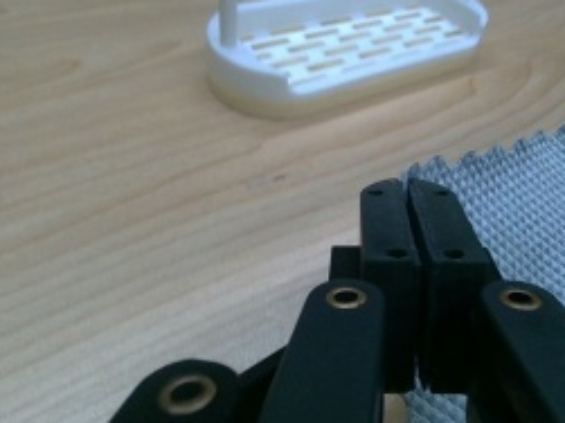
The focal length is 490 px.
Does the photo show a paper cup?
no
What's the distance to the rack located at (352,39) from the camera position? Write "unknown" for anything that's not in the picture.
26.1 cm
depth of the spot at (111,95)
23.4 cm
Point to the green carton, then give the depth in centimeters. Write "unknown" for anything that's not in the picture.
unknown
